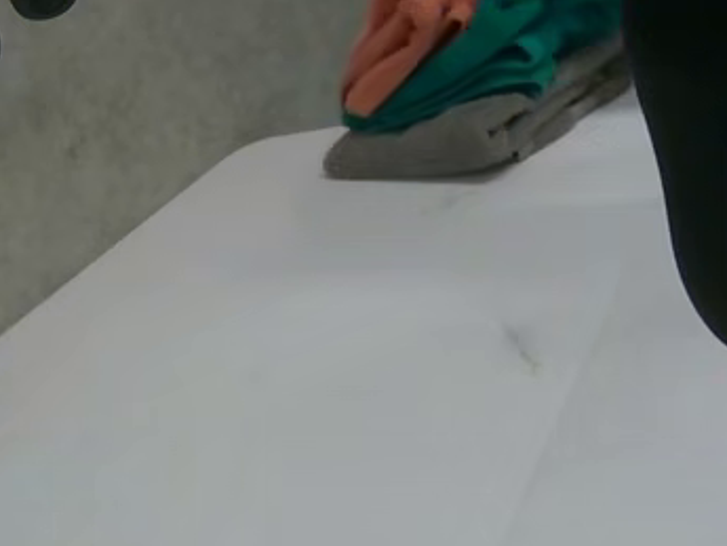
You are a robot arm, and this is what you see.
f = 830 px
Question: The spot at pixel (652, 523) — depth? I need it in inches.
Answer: 12.7

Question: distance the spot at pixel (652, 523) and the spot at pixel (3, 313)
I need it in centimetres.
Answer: 61.2

